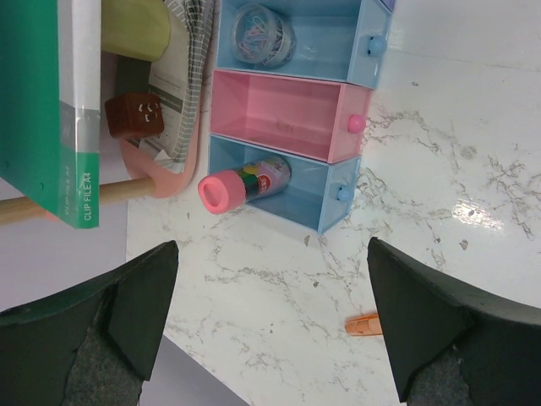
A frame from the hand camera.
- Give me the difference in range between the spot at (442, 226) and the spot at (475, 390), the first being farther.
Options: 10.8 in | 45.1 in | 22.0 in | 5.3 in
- 10.8 in
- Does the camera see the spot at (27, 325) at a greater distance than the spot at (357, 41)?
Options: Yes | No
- No
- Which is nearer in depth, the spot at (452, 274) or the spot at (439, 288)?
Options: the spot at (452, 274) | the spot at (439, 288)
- the spot at (439, 288)
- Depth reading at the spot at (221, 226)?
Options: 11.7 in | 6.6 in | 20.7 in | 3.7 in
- 20.7 in
